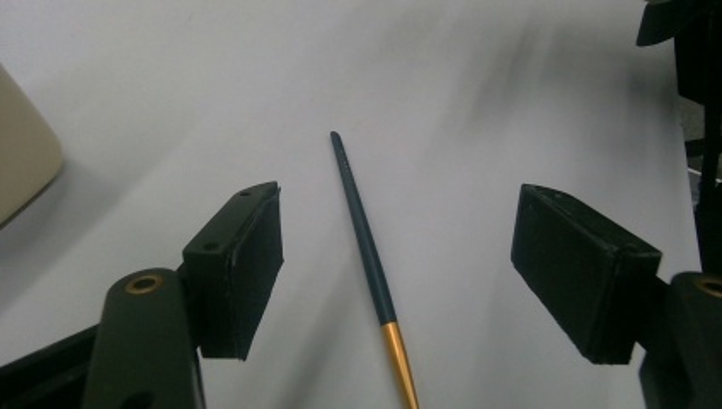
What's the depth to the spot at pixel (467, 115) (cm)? 23.4 centimeters
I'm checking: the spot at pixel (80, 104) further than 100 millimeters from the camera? yes
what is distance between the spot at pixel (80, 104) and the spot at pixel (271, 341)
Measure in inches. 6.6 inches
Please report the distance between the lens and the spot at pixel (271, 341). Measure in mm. 149 millimeters
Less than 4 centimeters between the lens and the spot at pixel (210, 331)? no
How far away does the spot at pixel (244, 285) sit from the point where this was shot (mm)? 78 millimeters
